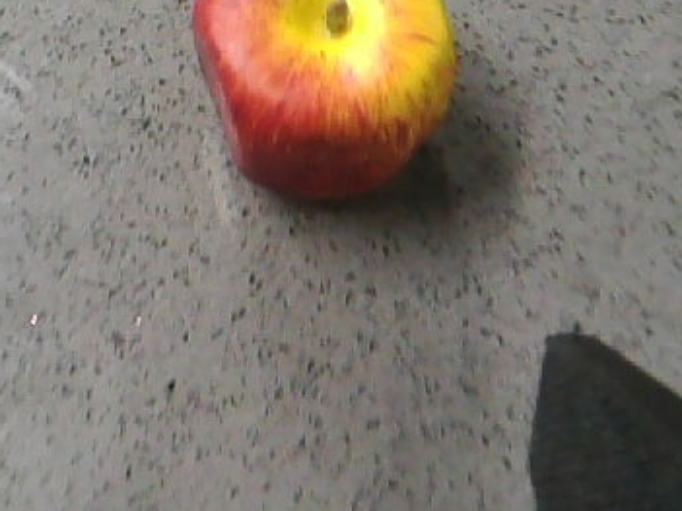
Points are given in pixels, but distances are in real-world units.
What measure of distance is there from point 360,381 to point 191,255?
60mm

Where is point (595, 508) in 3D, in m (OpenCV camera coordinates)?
(0.026, 0.026, 0.108)

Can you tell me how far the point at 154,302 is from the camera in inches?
10.86

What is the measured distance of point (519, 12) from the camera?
0.318 meters

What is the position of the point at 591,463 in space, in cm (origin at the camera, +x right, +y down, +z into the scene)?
(2.6, 2.2, 10.8)

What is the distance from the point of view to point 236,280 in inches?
11.05

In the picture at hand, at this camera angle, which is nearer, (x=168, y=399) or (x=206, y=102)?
(x=168, y=399)

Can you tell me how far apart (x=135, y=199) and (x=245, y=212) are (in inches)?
1.32

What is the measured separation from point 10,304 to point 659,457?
0.214 meters

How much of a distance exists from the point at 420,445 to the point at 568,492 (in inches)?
6.31

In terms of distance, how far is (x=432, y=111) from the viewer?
0.244 m

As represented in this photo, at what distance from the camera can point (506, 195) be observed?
0.978 ft

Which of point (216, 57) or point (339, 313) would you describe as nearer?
point (216, 57)

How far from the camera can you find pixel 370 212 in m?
0.291

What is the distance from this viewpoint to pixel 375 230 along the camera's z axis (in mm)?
290

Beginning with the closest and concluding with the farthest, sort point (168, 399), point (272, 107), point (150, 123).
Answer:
point (272, 107), point (168, 399), point (150, 123)

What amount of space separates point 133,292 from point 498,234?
109 millimetres

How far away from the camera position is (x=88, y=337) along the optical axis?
10.65 inches

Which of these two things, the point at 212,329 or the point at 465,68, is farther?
the point at 465,68

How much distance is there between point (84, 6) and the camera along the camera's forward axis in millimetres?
300

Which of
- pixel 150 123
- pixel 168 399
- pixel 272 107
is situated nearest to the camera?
pixel 272 107

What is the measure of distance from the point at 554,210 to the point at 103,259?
136 mm

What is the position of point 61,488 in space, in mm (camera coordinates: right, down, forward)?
(-75, 62, 259)
